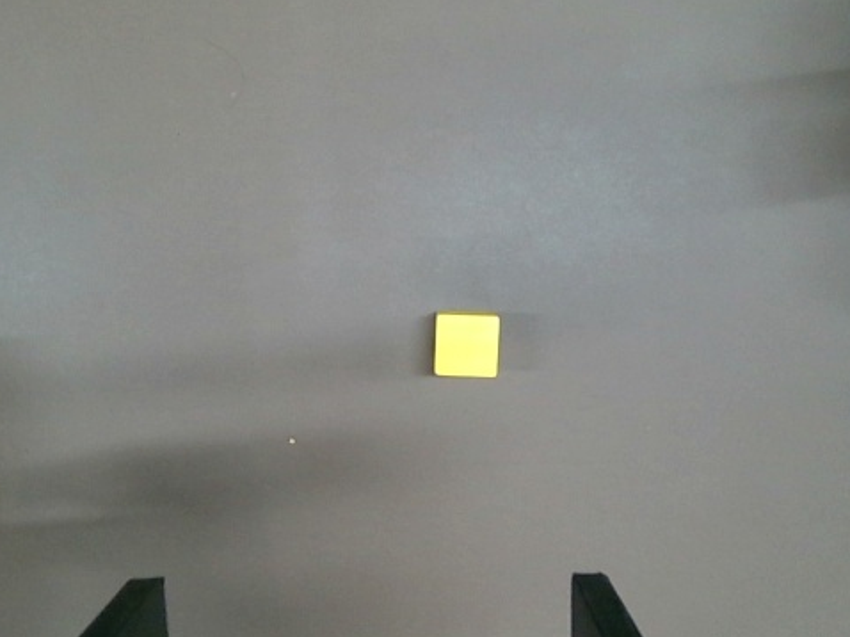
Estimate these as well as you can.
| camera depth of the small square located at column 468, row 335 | 544 mm |
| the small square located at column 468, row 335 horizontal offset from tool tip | 56 mm right |
